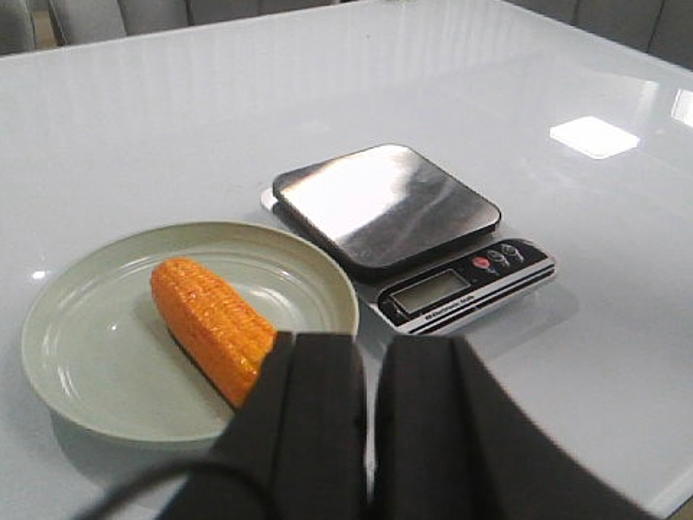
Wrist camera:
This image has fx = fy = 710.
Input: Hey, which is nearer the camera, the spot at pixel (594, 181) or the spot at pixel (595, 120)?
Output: spot at pixel (594, 181)
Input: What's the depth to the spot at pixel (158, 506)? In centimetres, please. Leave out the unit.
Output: 36.6
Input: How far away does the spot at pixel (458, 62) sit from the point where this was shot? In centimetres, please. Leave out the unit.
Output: 88.3
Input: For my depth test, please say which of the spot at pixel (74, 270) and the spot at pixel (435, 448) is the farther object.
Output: spot at pixel (74, 270)
